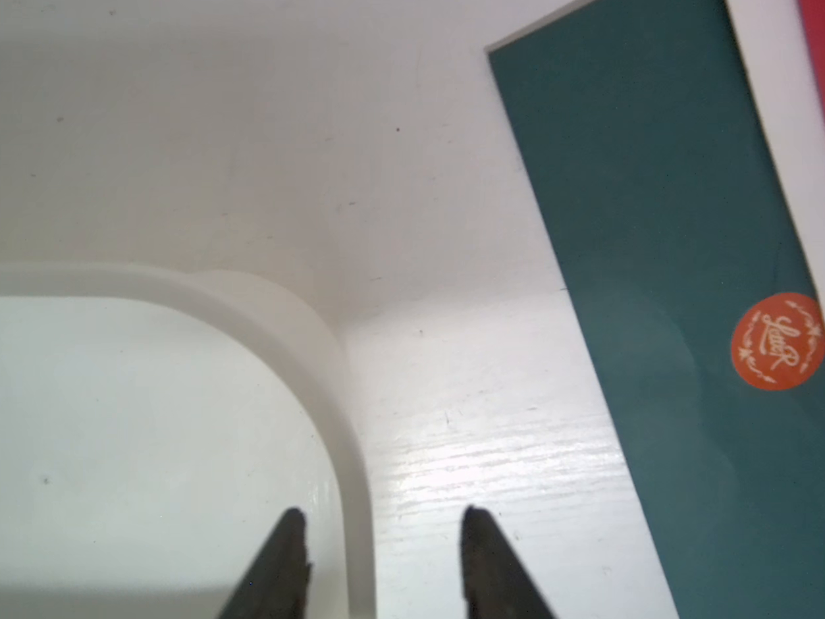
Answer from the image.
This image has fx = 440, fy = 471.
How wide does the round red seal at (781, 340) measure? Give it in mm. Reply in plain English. Width-wise, the round red seal at (781, 340) comes in at 29 millimetres.
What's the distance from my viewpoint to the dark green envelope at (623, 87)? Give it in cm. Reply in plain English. Seen from the camera, the dark green envelope at (623, 87) lies at a depth of 13.1 centimetres.
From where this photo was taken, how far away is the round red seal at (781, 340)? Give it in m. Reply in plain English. Seen from the camera, the round red seal at (781, 340) lies at a depth of 0.141 metres.
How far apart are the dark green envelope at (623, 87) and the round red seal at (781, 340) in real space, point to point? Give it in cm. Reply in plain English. The 3D distance between the dark green envelope at (623, 87) and the round red seal at (781, 340) comes to 9.1 centimetres.
